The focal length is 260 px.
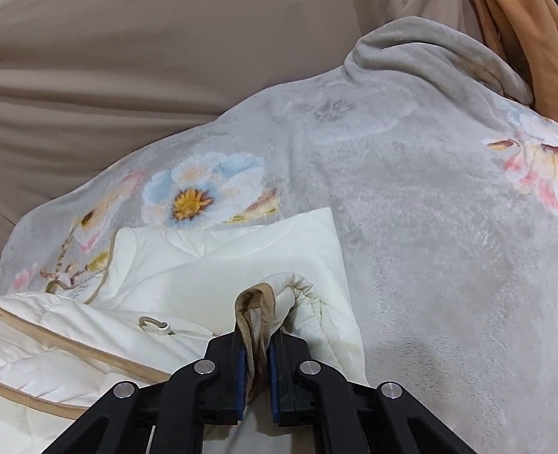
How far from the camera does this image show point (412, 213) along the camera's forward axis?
7.33 inches

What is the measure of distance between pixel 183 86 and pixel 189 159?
0.574 ft

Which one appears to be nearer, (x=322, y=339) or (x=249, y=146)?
(x=322, y=339)

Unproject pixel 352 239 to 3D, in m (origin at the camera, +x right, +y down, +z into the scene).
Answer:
(0.053, 0.008, 0.184)

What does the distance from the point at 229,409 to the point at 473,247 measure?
17.9 cm

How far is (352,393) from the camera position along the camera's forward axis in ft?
0.203

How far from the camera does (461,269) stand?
138 mm

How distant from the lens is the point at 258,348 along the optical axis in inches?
3.72

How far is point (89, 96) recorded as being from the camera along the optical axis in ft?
1.103

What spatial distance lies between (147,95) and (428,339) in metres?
0.526

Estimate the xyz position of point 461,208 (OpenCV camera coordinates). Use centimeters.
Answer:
(15.0, -1.9, 17.5)

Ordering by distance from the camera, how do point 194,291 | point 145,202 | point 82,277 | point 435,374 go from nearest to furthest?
point 435,374 → point 194,291 → point 82,277 → point 145,202

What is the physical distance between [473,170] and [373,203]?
0.122 metres

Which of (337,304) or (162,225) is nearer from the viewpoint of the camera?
(337,304)

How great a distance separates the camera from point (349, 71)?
39.2 centimetres

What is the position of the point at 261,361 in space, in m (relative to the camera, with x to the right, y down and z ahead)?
(-0.007, 0.053, 0.094)

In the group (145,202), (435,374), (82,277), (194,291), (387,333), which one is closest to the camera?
(435,374)

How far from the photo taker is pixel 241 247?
0.177 m

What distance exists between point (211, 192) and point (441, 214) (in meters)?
0.240

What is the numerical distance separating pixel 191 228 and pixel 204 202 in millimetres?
38

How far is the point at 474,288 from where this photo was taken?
0.125m

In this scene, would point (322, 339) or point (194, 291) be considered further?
point (194, 291)

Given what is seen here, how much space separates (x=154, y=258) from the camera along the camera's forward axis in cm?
20.0
